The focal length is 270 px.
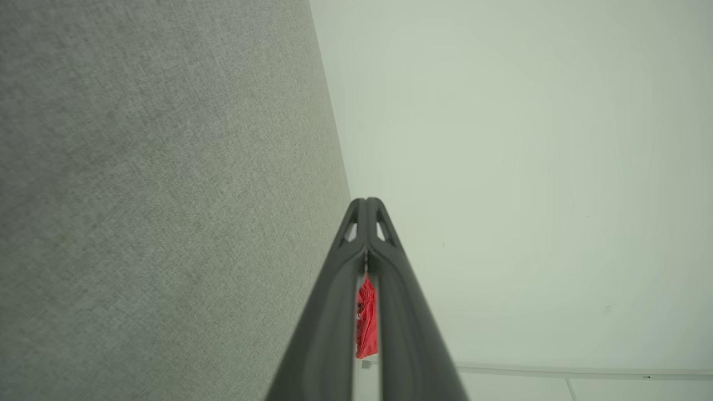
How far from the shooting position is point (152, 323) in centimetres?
14.0

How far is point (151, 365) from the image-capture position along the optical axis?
140 millimetres

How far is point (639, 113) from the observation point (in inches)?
18.76

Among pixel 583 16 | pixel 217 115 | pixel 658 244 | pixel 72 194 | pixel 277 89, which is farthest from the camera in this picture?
pixel 658 244

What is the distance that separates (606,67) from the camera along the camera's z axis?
0.453 meters

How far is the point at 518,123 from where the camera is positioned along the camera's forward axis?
1.740ft

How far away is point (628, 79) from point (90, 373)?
74.2 cm

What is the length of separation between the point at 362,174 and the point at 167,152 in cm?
51.9

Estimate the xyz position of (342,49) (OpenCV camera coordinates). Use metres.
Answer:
(-0.026, -0.265, 0.516)

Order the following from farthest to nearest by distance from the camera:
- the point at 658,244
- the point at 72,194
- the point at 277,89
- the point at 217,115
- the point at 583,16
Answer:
the point at 658,244
the point at 583,16
the point at 277,89
the point at 217,115
the point at 72,194

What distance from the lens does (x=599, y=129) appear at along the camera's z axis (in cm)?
50.6

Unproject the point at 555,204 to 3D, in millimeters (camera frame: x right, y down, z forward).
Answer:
(447, 35, 601)

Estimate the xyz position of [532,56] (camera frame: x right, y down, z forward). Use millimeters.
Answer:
(310, -233, 469)

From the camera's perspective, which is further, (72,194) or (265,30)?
(265,30)

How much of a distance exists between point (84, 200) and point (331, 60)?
19.56 inches

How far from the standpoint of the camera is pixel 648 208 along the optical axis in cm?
56.1

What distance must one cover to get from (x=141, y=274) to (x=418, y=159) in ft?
1.781

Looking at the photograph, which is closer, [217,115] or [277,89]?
[217,115]

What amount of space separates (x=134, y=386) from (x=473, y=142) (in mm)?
597

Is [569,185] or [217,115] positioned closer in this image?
[217,115]

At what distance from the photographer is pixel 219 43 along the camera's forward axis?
0.587 feet

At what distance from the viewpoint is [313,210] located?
32.8cm

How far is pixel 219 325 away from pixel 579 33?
0.638m
